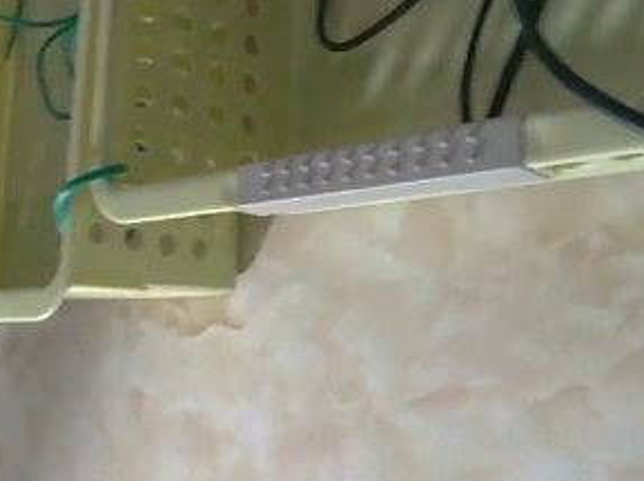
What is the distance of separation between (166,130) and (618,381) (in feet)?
0.503

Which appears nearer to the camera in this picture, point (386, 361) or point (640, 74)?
point (640, 74)

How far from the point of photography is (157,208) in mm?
239

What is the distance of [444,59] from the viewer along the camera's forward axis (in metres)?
0.281

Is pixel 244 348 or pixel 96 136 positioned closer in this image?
pixel 96 136

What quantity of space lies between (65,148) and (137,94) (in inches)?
6.23

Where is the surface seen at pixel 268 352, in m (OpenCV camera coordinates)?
(-0.020, 0.041, 0.321)

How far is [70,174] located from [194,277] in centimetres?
6.8

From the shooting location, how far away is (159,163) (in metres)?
0.279

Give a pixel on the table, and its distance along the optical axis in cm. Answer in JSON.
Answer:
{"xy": [524, 332], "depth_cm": 25.7}

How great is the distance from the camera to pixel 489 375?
0.263 metres

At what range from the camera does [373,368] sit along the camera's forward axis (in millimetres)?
291

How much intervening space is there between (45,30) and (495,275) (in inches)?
11.59

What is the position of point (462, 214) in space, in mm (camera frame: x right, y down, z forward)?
(42, -8, 275)

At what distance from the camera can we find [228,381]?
334 millimetres

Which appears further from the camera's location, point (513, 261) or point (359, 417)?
point (359, 417)

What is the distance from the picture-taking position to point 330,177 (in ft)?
0.656

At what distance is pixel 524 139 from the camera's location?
17.0 cm
